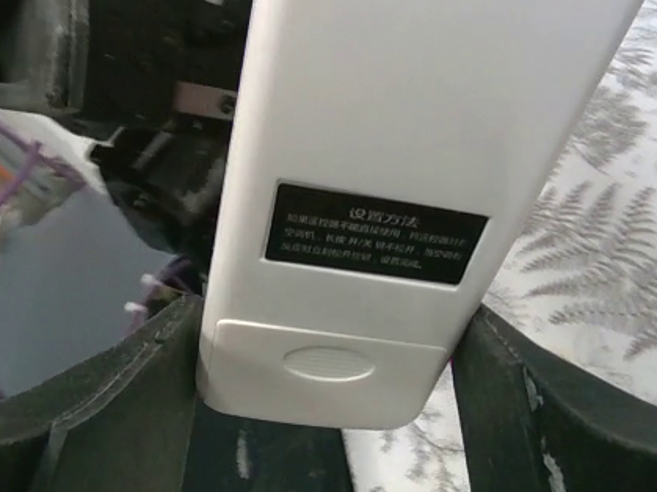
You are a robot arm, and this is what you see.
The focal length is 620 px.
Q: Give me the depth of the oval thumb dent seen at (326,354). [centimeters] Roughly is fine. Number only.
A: 13
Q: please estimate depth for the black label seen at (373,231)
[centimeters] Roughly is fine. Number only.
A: 11
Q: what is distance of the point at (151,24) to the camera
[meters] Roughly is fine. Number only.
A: 0.17
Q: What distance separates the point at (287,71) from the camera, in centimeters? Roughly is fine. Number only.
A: 9
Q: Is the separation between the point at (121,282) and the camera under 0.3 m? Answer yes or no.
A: No.
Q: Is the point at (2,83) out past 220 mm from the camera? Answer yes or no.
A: No.
